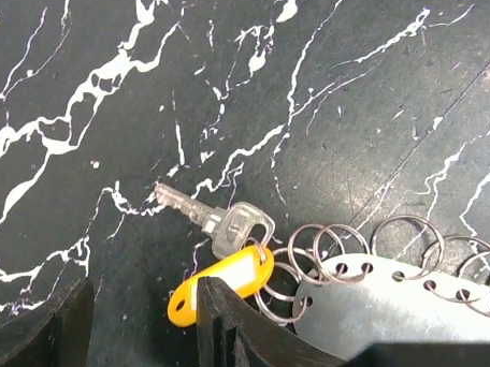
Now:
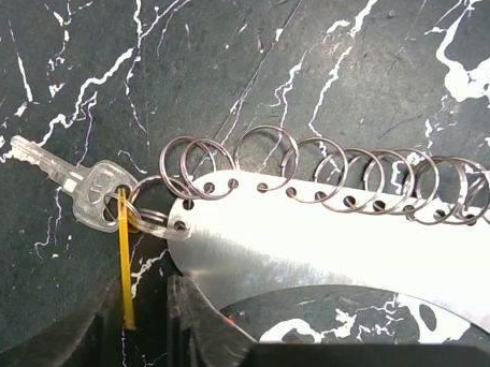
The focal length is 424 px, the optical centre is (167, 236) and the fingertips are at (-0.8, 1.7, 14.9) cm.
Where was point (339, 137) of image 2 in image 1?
out of view
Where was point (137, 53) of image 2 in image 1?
[286, 130]
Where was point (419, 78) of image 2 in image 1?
out of view
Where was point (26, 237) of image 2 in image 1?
[162, 284]
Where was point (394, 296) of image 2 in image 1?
out of view
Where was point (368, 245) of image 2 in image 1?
out of view
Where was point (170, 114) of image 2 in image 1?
[312, 190]
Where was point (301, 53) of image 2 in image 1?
[460, 143]
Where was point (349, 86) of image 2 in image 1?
out of view
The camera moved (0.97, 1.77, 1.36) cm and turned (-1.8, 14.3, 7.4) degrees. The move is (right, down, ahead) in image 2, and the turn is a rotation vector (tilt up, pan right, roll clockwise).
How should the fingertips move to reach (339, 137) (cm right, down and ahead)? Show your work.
Match in image 1: out of view, so can't triangulate
Depth by eye ≈ 14.7 cm
Right of the camera = (x - centre x) × depth / focal length = (339 - 167) × 14.7 / 424 = 6.0 cm
Down from the camera = (y - centre y) × depth / focal length = (137 - 236) × 14.7 / 424 = -3.4 cm
Offset = (right, down, depth) - fingertips = (6.0, -3.4, 14.7) - (-0.8, 1.7, 14.9) = (6.8, -5.1, -0.2) cm
Would the fingertips close on that exact spot? no
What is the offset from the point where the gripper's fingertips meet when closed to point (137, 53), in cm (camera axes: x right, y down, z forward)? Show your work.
Match in image 1: (286, 130)
Lens distortion: small
Without the rotation = (286, 130) rotated by (1.8, -14.3, -7.4) degrees = (163, 112)
Shift in y = 112 - 53 = 59 px
Pixels from centre = 112 - 236 = -124 px
Depth = (focal length × move down - pixels from centre × move ahead) / shift = (424 × 1.77 - (-124) × 1.36) / 59 = (750.48 - (-168.64)) / 59 = 919.12 / 59 = 15.6 cm
Right of the camera = (x - centre x) × depth / focal length = (137 - 167) × 15.6 / 424 = -1.1 cm
Down from the camera = (y - centre y) × depth / focal length = (53 - 236) × 15.6 / 424 = -6.7 cm
Offset = (right, down, depth) - fingertips = (-1.1, -6.7, 15.6) - (-0.8, 1.7, 14.9) = (-0.3, -8.4, 0.7) cm
Would the fingertips close on that exact spot? no
